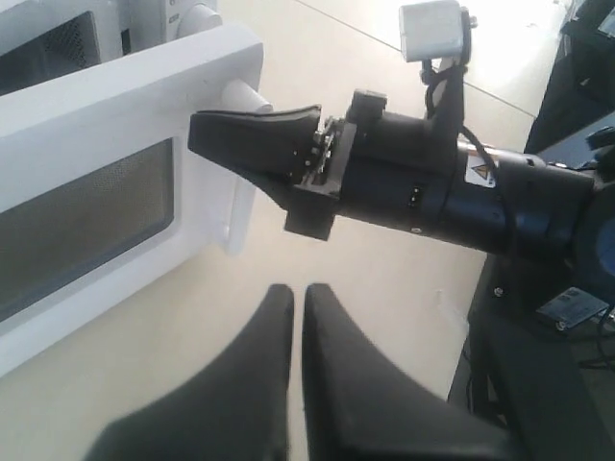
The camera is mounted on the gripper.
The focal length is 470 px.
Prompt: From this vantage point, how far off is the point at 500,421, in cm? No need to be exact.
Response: 49 cm.

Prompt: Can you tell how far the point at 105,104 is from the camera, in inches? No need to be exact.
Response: 10 in.

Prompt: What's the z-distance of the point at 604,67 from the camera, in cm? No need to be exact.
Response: 99 cm.

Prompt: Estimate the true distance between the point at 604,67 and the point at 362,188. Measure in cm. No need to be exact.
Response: 97 cm.

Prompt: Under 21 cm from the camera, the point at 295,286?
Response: No.

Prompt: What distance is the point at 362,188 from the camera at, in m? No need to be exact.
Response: 0.27 m.

